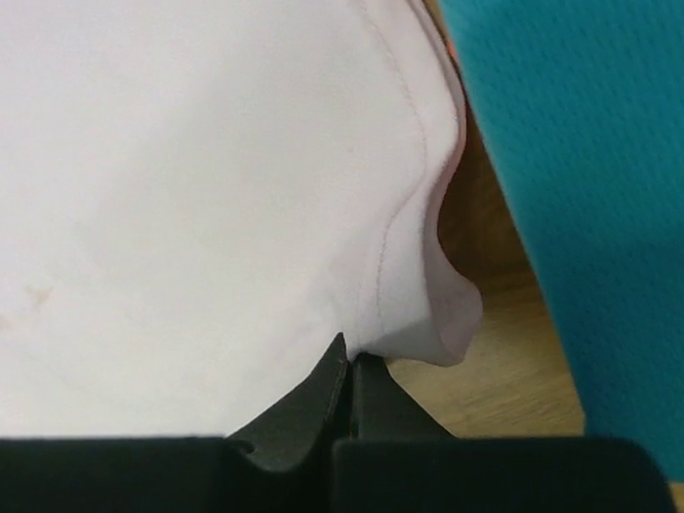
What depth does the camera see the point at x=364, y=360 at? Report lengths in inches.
I'd estimate 5 in.
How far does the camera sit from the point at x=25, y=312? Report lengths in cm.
26 cm or so.
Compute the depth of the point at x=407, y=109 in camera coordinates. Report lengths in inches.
That's 6 in.
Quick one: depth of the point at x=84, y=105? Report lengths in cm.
20 cm.
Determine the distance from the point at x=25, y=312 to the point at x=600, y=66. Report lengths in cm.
Approximately 27 cm.
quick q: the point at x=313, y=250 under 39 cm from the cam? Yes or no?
Yes.
